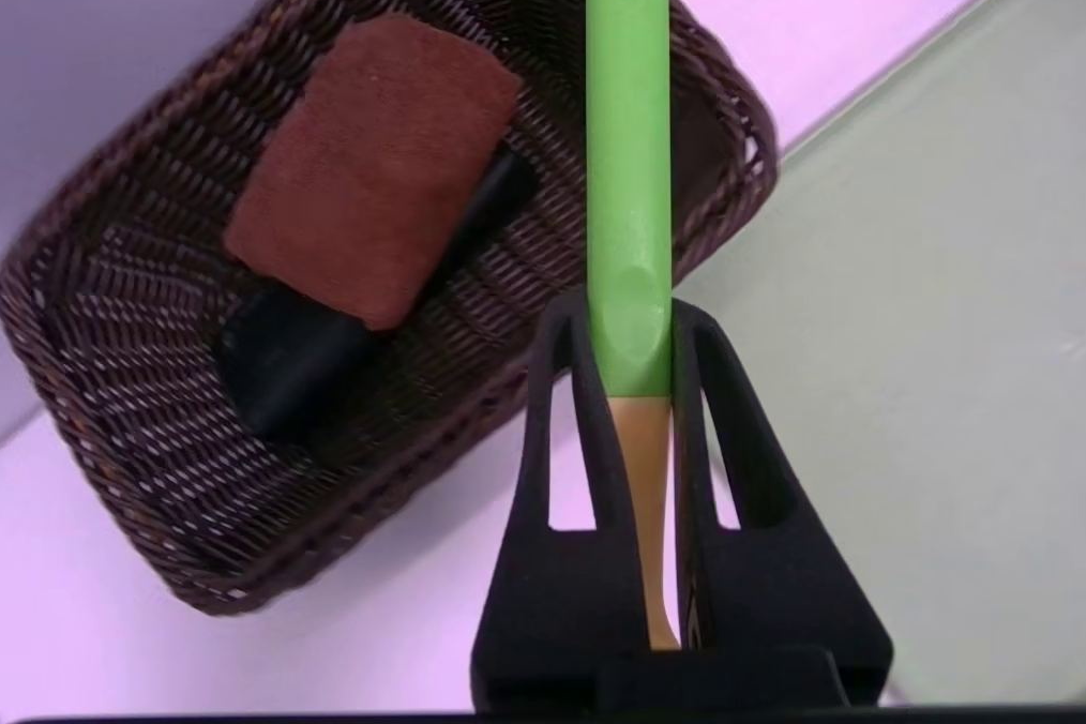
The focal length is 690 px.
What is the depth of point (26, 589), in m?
0.416
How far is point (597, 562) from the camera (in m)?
0.078
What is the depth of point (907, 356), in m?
0.317
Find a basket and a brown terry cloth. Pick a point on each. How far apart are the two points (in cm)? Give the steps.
Basket: pixel (239, 511), depth ≈ 30.8 cm
Brown terry cloth: pixel (372, 163), depth ≈ 27.2 cm
Offset in the image plane ≈ 16.3 cm
Depth offset = 30.8 - 27.2 = 3.6 cm
Straight-line distance = √(offset in the image plane² + depth offset²) = √(16.3² + 3.6²) = 16.7 cm
